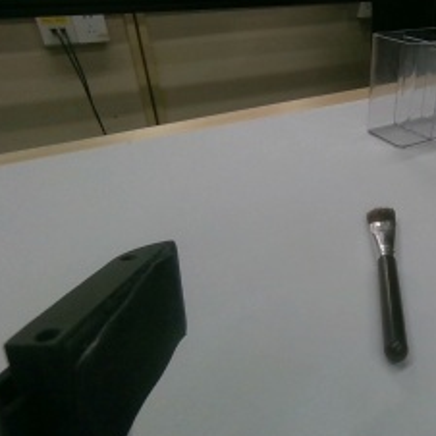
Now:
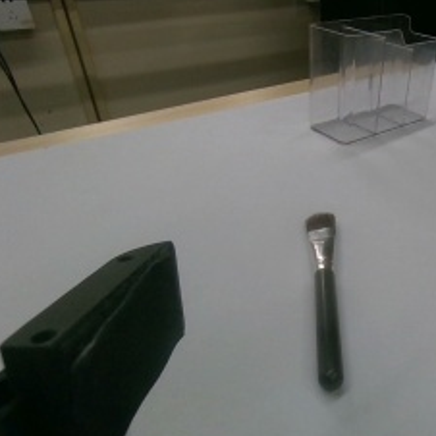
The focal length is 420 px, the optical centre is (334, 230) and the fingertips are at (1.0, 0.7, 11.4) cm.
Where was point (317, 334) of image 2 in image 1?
[381, 312]
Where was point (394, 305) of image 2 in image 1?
out of view
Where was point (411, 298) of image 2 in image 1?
out of view
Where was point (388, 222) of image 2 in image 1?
out of view
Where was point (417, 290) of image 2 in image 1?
out of view
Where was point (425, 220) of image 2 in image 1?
out of view
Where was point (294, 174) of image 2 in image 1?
[353, 173]
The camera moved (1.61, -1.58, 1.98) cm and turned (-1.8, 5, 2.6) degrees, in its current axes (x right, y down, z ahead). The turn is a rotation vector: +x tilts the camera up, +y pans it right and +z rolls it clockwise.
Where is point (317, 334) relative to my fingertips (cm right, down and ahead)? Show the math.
In image 1: (381, 312)
Lens distortion: small
Without the rotation = (381, 312) rotated by (1.8, -5, -2.6) degrees = (347, 297)
Parallax in y = 297 - 334 = -37 px
Pixels from centre = 297 - 230 = 67 px
Depth = (focal length * move down - pixels from centre * move ahead) / parallax = (420 * (-1.58) - 67 * 1.98) / (-37) = (-663.6 - 132.66) / (-37) = -796.26 / (-37) = 21.5 cm
Right of the camera = (x - centre x) * depth / focal length = (317 - 334) * 21.5 / 420 = -0.9 cm
Down from the camera = (y - centre y) * depth / focal length = (334 - 230) * 21.5 / 420 = 5.3 cm
Offset = (right, down, depth) - fingertips = (-0.9, 5.3, 21.5) - (1.0, 0.7, 11.4) = (-1.9, 4.6, 10.1) cm
Is that point where the fingertips would close? no
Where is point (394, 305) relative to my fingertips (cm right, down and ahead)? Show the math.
In image 1: out of view, so can't triangulate
Depth ≈ 23.7 cm
Right of the camera = (x - centre x) * depth / focal length = (394 - 334) * 23.7 / 420 = 3.4 cm
Down from the camera = (y - centre y) * depth / focal length = (305 - 230) * 23.7 / 420 = 4.2 cm
Offset = (right, down, depth) - fingertips = (3.4, 4.2, 23.7) - (1.0, 0.7, 11.4) = (2.4, 3.5, 12.3) cm
Is that point where the fingertips would close? no
